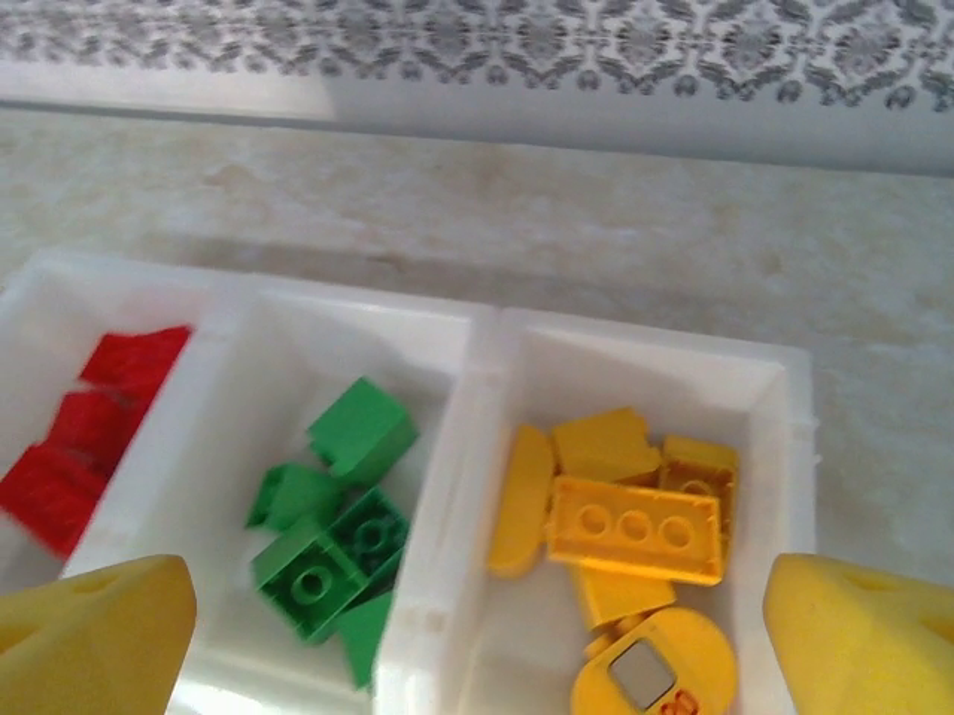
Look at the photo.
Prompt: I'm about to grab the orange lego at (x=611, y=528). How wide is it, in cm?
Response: Approximately 3 centimetres.

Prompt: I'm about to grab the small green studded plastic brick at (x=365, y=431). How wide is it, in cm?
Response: Approximately 4 centimetres.

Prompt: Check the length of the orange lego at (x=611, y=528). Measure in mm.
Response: Approximately 64 millimetres.

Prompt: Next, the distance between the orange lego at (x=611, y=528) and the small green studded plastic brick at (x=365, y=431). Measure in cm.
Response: Approximately 12 centimetres.

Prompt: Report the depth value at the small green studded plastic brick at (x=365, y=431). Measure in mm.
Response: Approximately 272 millimetres.

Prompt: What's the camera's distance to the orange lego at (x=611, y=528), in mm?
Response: Approximately 226 millimetres.

